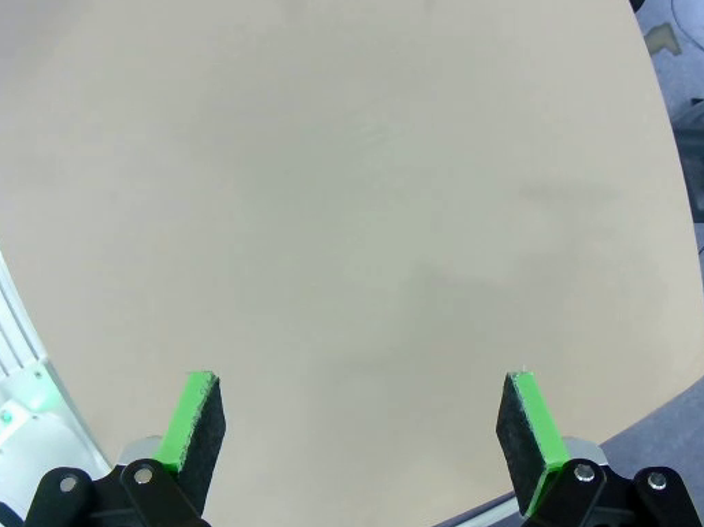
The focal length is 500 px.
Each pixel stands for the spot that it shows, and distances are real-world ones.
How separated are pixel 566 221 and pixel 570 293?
6.5 centimetres

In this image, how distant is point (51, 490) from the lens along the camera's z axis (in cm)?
8.0

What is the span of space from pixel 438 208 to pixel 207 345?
0.213 metres

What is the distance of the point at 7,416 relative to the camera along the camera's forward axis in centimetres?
48.1

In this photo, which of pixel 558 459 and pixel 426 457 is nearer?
pixel 558 459

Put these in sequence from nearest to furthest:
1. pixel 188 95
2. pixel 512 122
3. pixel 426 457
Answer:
1. pixel 188 95
2. pixel 512 122
3. pixel 426 457

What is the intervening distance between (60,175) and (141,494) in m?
0.343

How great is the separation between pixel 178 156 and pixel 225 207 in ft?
0.175

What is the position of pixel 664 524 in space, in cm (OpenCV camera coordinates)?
(5.9, 5.0, 7.1)

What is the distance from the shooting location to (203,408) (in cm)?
11.5

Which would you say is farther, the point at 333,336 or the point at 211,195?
the point at 333,336

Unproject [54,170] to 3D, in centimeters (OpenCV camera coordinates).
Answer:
(-24.0, -7.4, 34.2)

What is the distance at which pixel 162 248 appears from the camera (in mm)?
364

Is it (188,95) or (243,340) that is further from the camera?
(243,340)

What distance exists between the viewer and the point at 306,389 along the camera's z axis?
39.7 centimetres

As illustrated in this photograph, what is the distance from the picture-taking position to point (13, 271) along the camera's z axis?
13.88 inches

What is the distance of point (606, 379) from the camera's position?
0.428m

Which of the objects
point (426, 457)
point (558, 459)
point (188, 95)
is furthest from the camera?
point (426, 457)

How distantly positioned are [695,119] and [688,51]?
28.1 cm

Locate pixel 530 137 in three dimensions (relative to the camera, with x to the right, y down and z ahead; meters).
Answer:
(0.145, -0.103, 0.376)

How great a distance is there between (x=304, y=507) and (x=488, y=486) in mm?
178

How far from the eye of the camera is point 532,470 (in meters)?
0.101

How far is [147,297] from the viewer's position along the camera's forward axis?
369mm
